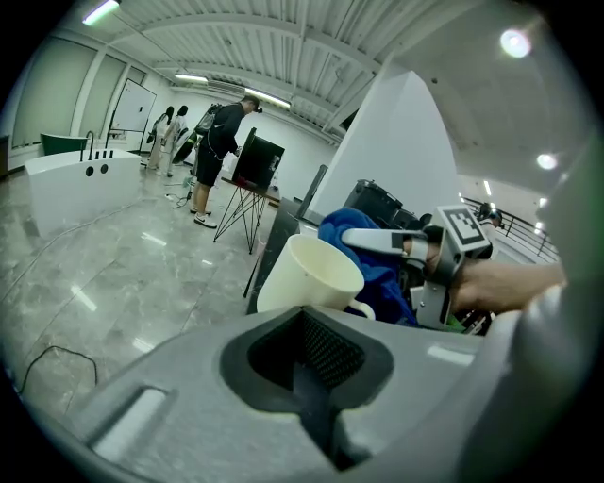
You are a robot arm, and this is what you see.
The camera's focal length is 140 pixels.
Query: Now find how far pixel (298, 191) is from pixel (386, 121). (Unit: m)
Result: ~3.88 m
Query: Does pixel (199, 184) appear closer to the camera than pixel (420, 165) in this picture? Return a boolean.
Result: true
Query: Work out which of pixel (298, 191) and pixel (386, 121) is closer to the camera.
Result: pixel (386, 121)
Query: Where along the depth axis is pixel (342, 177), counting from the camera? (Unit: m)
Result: ~1.22 m
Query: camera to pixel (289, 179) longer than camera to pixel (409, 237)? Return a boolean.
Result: true
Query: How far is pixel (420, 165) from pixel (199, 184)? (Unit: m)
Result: ~3.43 m
